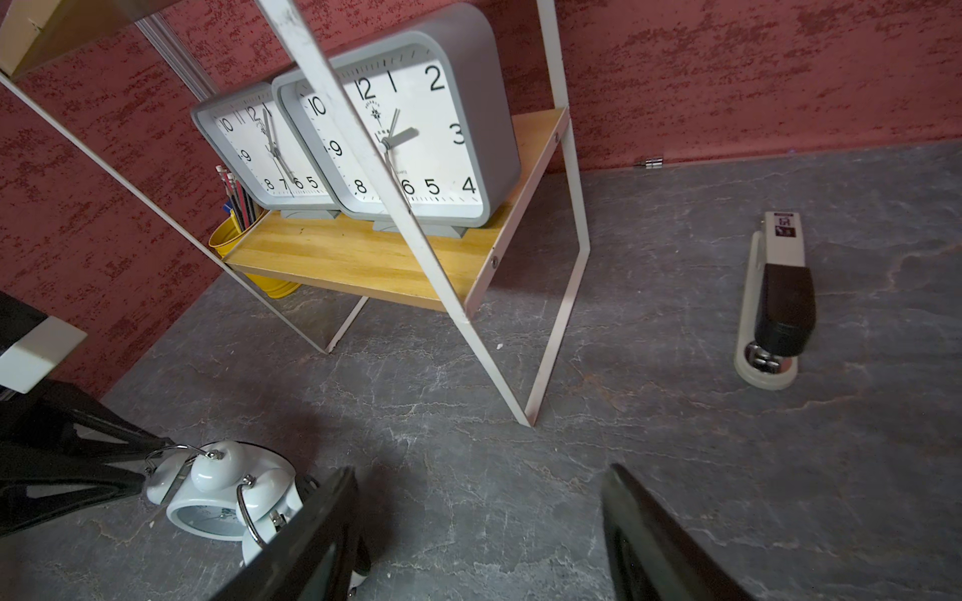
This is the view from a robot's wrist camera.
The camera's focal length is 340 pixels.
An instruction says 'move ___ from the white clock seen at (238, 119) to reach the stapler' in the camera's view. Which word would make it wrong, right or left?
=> Left
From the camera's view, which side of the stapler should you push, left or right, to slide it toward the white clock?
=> Right
